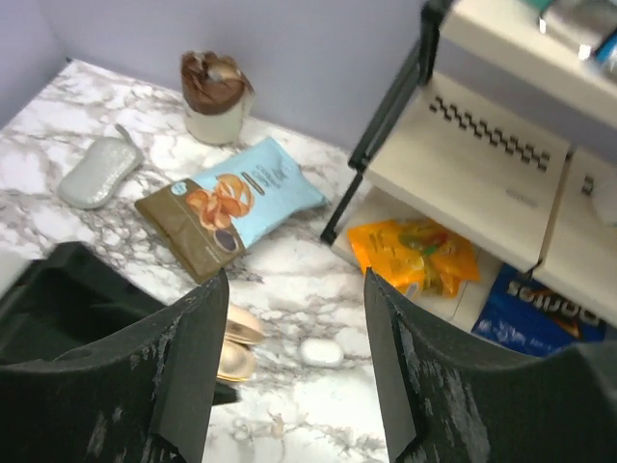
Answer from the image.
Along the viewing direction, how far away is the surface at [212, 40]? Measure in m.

0.673

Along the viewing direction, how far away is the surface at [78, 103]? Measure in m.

0.737

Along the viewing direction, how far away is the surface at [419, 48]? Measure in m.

0.399

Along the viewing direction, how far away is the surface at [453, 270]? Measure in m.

0.601

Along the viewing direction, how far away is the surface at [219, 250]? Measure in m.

0.594

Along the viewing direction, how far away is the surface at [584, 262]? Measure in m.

0.455

